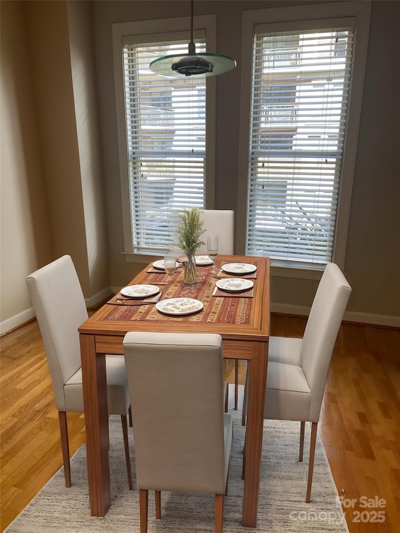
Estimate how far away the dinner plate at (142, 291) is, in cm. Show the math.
Edges: (120, 292), (159, 290)
True size ≈ 19.9 cm
Size in the image = √((159 - 120)² + (292 - 290)²) = 39 px
Focal length ≈ 390 px
Depth = focal length · true size / size in the image = 390 · 19.9 / 39 = 199.0 cm
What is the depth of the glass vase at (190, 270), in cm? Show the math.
Edges: (188, 257), (190, 284)
True size ≈ 14.5 cm
Size in the image = √((190 - 188)² + (284 - 257)²) = 27 px
Depth = focal length · true size / size in the image = 390 · 14.5 / 27 = 209.4 cm
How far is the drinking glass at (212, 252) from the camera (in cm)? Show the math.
Edges: (213, 235), (213, 265)
True size ≈ 16.6 cm
Size in the image = 265 - 235 = 30 px
Depth = focal length · true size / size in the image = 390 · 16.6 / 30 = 215.8 cm
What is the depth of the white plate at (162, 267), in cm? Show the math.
Edges: (152, 265), (179, 262)
True size ≈ 16.9 cm
Size in the image = √((179 - 152)² + (265 - 262)²) = 27 px
Depth = focal length · true size / size in the image = 390 · 16.9 / 27 = 244.1 cm
